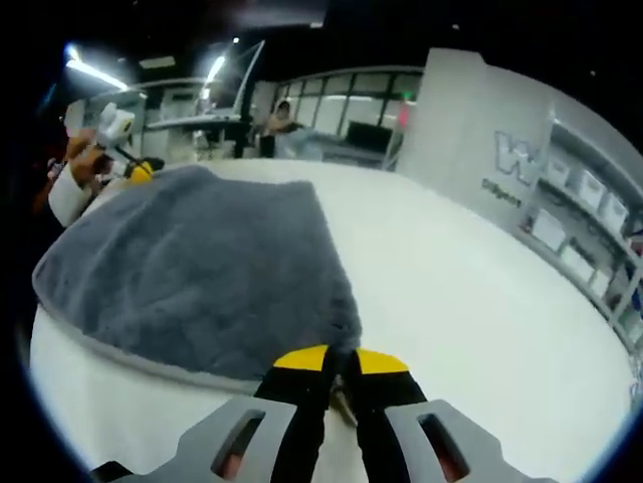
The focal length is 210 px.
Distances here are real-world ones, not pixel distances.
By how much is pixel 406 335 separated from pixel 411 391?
0.089 meters

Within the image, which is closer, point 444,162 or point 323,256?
point 323,256

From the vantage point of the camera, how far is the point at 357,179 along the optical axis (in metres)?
0.601

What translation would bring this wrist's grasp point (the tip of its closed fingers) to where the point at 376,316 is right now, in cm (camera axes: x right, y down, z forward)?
(2.1, -0.3, 3.3)

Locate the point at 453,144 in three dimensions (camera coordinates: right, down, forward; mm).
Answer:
(1406, -1260, 2012)

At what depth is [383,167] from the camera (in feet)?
8.307

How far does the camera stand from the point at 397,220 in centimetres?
37.0

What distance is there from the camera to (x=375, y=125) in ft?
10.573

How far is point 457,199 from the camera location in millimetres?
2214

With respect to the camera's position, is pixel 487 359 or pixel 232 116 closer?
pixel 487 359

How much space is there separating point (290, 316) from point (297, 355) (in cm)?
3.2

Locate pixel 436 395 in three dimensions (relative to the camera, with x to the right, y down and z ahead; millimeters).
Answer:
(67, 95, 104)

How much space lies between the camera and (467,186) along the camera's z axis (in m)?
2.080

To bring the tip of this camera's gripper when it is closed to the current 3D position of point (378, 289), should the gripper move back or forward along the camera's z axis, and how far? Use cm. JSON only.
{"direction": "forward", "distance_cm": 6.3}

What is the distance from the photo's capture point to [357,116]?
3.465 m

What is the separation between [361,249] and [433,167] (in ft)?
8.404

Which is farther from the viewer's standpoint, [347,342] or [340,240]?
[340,240]

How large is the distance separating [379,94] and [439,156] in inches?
75.59

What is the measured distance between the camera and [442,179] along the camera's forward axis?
226.0cm

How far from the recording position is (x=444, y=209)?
58.8 cm

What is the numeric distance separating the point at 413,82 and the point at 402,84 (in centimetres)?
22.1

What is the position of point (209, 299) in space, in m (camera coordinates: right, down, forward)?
(-0.077, 0.030, 0.112)

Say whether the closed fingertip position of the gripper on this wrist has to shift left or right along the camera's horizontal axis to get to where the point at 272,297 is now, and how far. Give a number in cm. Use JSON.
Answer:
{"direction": "left", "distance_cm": 5.1}

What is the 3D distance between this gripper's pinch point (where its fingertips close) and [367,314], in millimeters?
36

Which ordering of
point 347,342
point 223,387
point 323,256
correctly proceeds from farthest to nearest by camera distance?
point 323,256
point 347,342
point 223,387

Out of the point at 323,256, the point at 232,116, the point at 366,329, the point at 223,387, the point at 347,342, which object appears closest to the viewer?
the point at 223,387

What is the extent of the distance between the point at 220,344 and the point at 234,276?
51mm
